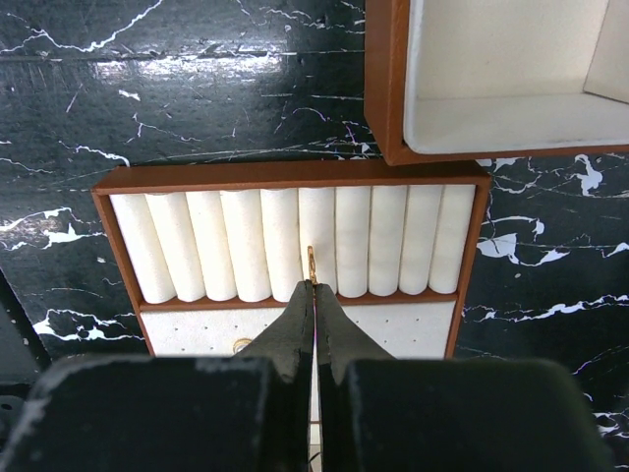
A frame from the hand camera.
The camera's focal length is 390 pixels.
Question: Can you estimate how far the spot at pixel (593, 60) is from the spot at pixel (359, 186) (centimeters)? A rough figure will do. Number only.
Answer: 10

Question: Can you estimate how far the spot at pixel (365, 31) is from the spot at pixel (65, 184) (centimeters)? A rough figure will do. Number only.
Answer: 14

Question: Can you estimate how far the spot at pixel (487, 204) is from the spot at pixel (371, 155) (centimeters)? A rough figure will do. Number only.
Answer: 6

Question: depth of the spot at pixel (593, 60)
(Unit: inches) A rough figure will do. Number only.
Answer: 6

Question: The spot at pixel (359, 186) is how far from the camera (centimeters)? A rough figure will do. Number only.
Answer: 15

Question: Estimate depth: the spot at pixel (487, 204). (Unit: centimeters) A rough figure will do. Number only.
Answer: 18

